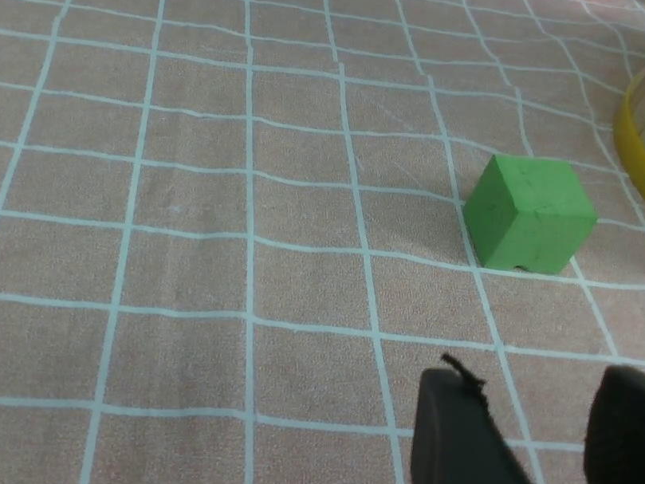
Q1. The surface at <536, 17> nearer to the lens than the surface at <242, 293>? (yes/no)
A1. No.

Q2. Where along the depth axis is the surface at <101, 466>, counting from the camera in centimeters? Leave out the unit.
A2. 21.5

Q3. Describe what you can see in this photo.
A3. A green cube rests on a brownish surface marked with a grid of pale blue lines. Part of a rounded yellow object shows at the right edge. The black fingers of a gripper reach in from the bottom right.

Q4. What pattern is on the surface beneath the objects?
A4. A grid of pale blue lines

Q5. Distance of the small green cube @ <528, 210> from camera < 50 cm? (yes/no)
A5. Yes.

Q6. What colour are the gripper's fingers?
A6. The gripper's fingers are black.

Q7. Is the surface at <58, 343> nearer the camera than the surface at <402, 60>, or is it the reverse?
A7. surface at <58, 343>

